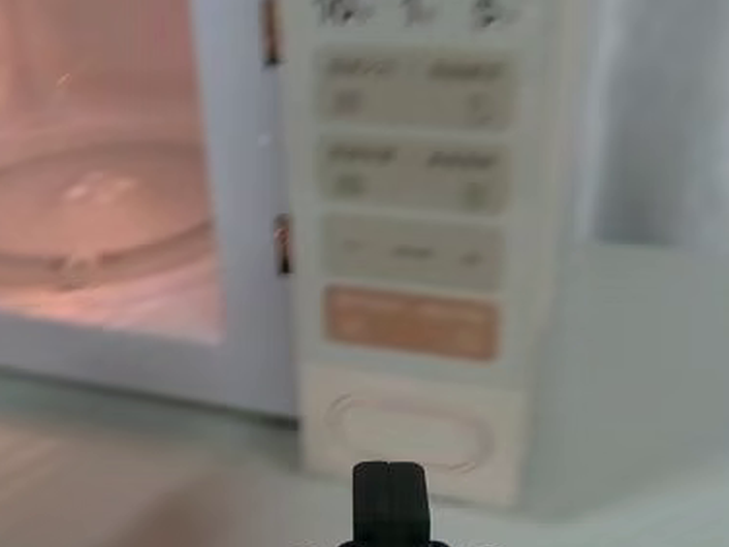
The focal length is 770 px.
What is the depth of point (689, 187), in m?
0.555
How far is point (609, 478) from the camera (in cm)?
30.9
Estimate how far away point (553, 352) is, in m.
0.387
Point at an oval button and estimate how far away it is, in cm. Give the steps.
Pixel: (379, 427)
Endpoints: (325, 419), (492, 446)
Apparent size = √((492 - 325)² + (446 - 419)²) = 169 px
Physical size ≈ 6.0 cm
Distance = focal length × physical size / apparent size = 770 × 6.0 / 169 = 27.3 cm
